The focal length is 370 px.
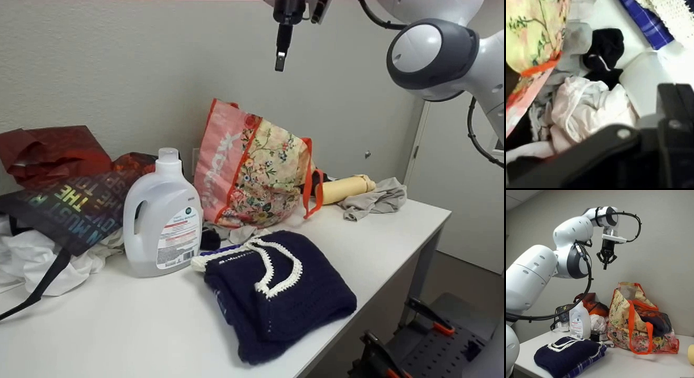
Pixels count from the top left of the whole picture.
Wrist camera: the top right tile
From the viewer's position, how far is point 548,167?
105 millimetres

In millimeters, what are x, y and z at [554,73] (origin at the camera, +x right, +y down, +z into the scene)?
(-81, -37, 661)

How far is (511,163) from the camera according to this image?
61.1cm

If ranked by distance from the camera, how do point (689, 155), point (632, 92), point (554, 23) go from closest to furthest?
point (689, 155)
point (554, 23)
point (632, 92)

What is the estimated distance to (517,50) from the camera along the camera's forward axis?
0.36 meters

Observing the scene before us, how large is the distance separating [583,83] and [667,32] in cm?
18.5

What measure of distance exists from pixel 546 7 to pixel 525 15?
1.48 inches

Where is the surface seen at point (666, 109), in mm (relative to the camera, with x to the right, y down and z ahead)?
(26, 6, 145)

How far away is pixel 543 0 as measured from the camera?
393 mm

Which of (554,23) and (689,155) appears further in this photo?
(554,23)

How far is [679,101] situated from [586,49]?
0.50 meters

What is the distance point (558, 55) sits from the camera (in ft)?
1.45

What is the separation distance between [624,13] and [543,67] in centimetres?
31.5

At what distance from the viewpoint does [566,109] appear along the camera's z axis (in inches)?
24.32

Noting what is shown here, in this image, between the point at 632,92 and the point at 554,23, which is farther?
the point at 632,92

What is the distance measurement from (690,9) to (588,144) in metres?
0.55

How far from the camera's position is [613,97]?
612 millimetres

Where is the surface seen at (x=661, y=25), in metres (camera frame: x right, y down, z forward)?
(0.112, -0.124, 0.656)

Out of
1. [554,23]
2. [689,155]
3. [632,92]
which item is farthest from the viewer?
[632,92]

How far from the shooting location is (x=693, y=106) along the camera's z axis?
0.14 m

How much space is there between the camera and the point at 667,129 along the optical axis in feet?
0.41

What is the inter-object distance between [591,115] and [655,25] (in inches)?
8.01
